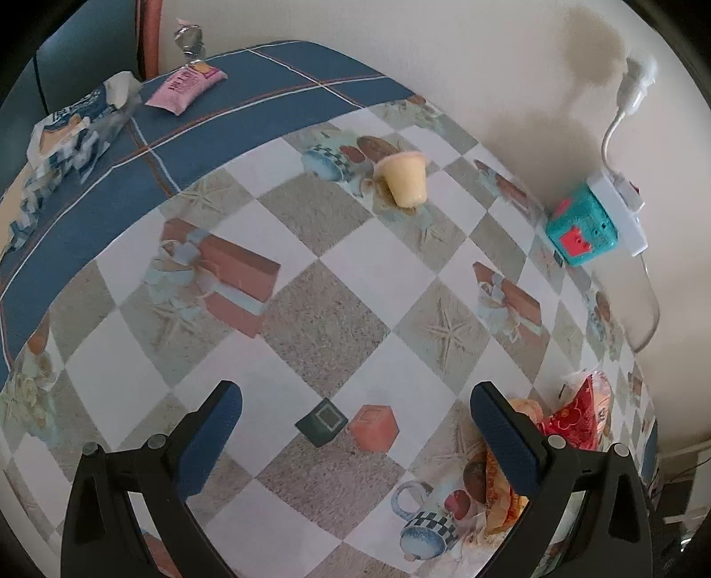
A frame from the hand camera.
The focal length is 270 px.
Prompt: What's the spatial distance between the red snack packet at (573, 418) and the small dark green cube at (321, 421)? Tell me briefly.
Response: I get 0.188 m.

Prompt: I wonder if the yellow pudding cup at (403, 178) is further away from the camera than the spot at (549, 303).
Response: No.

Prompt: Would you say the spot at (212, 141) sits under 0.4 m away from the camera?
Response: Yes.

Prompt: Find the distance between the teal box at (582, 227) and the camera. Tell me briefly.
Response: Maybe 0.237 m.

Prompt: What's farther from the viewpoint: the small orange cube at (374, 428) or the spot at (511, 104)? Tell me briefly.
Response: Farther: the spot at (511, 104)

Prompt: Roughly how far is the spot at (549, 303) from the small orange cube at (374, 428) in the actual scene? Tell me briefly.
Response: I'd say 0.229 m.

